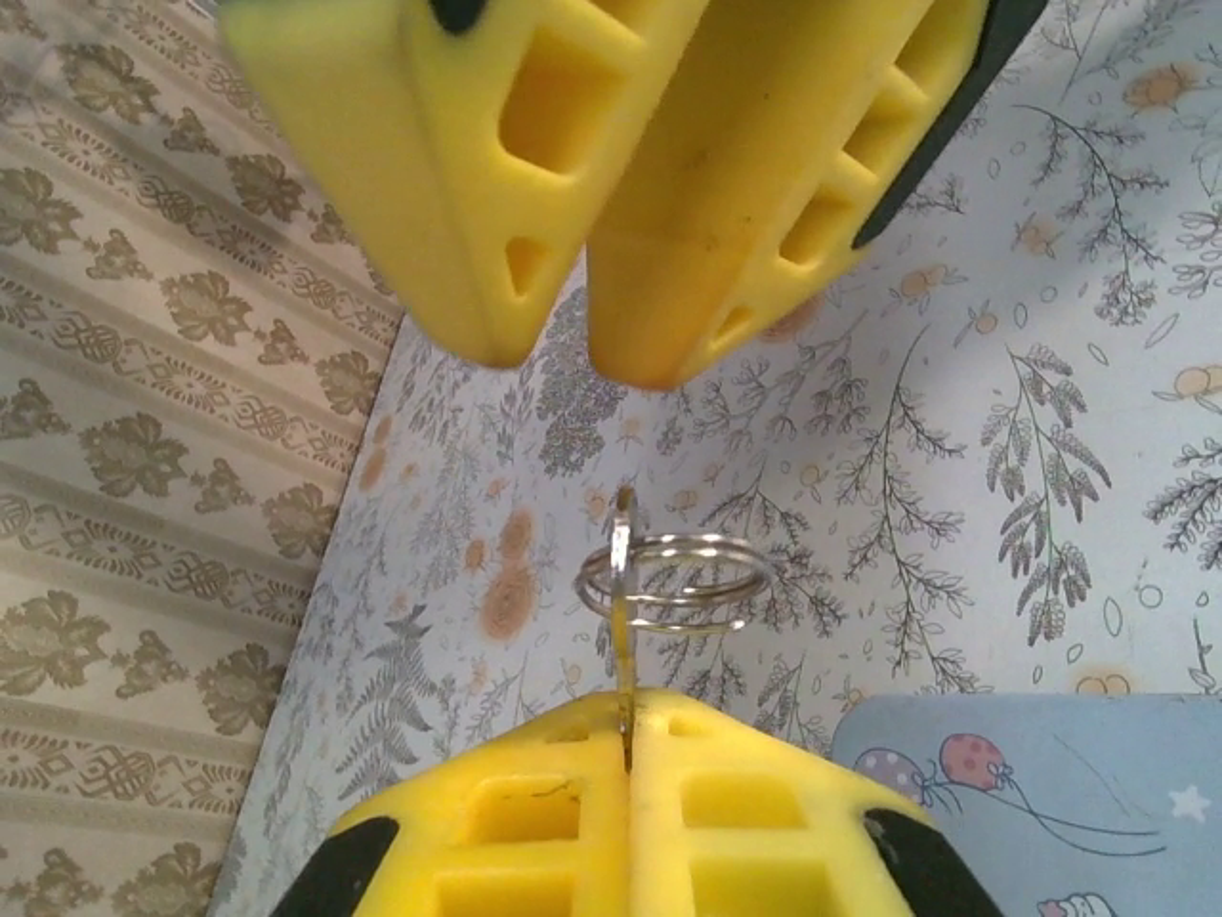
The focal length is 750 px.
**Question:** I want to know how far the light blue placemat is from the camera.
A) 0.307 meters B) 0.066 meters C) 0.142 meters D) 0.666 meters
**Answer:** C)

